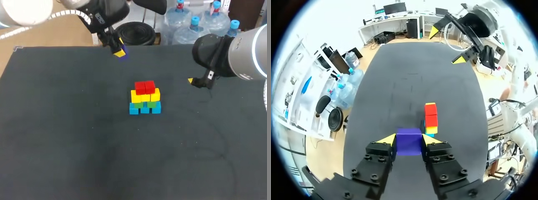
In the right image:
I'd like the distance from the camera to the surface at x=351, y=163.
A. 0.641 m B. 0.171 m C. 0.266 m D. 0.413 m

C

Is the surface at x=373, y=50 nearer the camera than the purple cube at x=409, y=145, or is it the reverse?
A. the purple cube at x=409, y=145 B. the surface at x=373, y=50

A

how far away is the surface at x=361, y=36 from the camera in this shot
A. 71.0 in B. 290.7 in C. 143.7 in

A

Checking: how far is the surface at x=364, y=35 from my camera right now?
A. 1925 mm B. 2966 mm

A

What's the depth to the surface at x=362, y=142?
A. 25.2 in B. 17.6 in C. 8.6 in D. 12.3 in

D

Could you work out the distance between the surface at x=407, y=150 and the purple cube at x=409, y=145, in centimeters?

0.7 cm.

